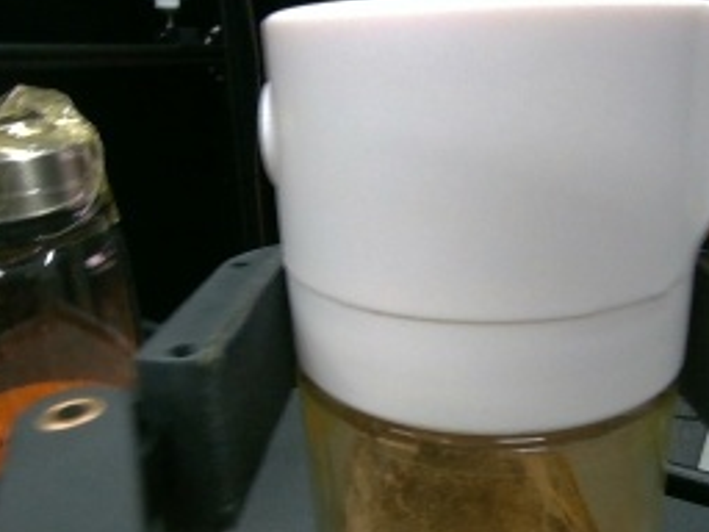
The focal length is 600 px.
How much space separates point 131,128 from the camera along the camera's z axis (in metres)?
1.118

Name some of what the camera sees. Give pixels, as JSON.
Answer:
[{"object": "tall white lid", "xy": [513, 189]}]

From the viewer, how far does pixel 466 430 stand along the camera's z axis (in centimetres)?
6.5

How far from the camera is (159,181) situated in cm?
119.0

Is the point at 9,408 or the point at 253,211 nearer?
the point at 9,408

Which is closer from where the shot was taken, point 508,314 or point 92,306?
point 508,314

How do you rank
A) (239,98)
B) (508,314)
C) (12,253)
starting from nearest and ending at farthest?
1. (508,314)
2. (12,253)
3. (239,98)

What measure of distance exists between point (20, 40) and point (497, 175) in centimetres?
106.9

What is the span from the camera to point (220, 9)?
1.099 metres

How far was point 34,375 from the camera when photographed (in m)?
0.147

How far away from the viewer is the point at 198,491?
72 mm

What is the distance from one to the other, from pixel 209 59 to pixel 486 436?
117.7 centimetres

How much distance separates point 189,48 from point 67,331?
42.13 inches

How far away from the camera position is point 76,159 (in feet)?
0.470

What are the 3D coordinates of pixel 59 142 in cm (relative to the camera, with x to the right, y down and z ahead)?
(-6.5, -2.8, 14.2)

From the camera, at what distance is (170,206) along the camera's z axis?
122.2 centimetres

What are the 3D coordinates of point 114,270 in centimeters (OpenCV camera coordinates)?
(-5.8, 0.1, 15.6)

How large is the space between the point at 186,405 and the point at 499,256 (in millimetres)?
37
